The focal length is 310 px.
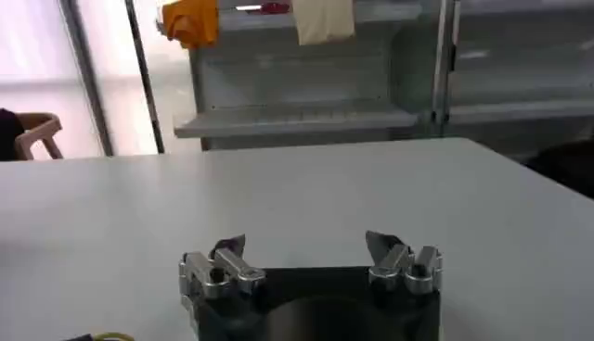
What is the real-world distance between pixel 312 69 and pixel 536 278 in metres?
1.33

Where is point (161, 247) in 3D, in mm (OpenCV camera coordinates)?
(-138, 71, 305)

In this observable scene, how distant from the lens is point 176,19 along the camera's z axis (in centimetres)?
101.9

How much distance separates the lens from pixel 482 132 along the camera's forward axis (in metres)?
1.44

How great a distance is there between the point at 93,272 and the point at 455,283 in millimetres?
308

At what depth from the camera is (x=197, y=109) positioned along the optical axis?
149.4cm

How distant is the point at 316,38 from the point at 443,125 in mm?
516

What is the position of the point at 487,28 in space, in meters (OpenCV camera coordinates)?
(0.819, -0.649, 1.331)

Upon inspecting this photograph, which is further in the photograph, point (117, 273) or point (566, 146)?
point (566, 146)

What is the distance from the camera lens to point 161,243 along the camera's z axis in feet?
1.03

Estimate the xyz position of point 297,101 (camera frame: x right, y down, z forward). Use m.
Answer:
(-0.015, -0.361, 1.480)

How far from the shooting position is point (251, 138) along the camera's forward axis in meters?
1.50

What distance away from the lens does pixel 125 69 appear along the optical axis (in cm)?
166.7

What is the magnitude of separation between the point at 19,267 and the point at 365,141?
53.63 inches

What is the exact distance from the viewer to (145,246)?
310 millimetres

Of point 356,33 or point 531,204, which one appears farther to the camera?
point 356,33

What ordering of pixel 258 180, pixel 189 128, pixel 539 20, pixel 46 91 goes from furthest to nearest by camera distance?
pixel 46 91
pixel 539 20
pixel 189 128
pixel 258 180

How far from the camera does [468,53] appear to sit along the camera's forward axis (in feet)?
4.47

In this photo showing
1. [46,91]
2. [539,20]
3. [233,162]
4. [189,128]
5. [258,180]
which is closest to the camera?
[258,180]

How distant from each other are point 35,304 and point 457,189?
1.451 feet

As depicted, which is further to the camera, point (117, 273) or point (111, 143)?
point (111, 143)

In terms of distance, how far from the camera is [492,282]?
0.23 metres

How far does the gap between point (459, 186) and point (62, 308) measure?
433 mm
